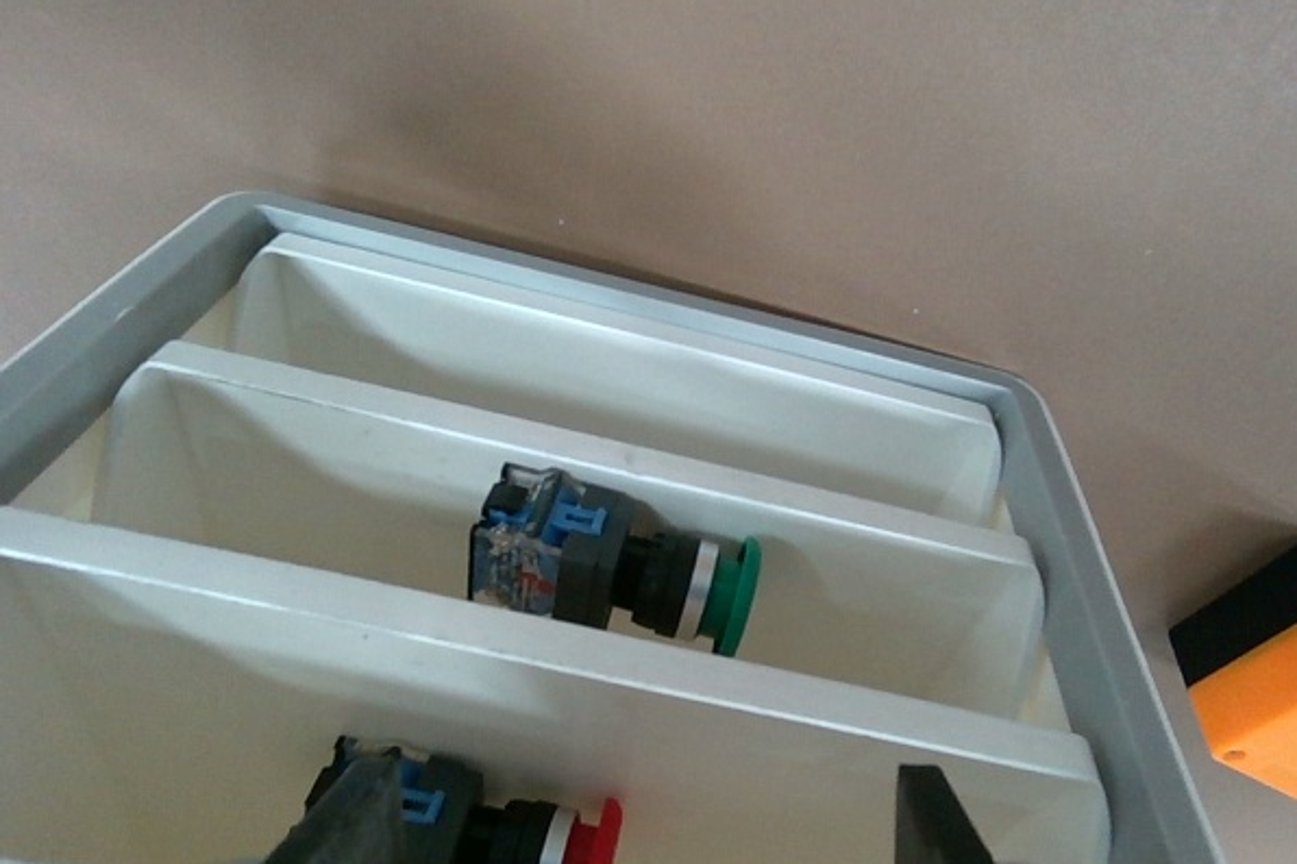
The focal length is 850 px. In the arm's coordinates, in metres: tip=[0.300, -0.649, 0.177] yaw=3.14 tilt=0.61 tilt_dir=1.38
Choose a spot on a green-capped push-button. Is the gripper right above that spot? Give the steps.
Green-capped push-button: pixel (610, 575)
Going straight down, the gripper lands at: (671, 696)
Gap right in the picture ≈ -0.024 m
Gap up in the picture ≈ -0.008 m (as if seen from straight overhead; perspective puts the point's pixel above the landing spot)
Picture right, in the arm's axes = (cos(yaw), sin(yaw)) = (cos(3.14), sin(3.14)) = (-1.000, 0.002)
Picture up, in the arm's axes = (-sin(yaw), cos(yaw)) = (-0.002, -1.000)
Move = gap right × picture right + gap up × picture up = -0.024 × (-1.000, 0.002) + (-0.008) × (-0.002, -1.000) = (0.024, 0.008) m
New position = tip + move = (0.300, -0.649) + (0.024, 0.008) = (0.324, -0.641) m
Distance to move = √(0.024² + 0.008²) = 0.025 m
Lined up (within 0.02 m)? 0.025 ≥ 0.02, so no
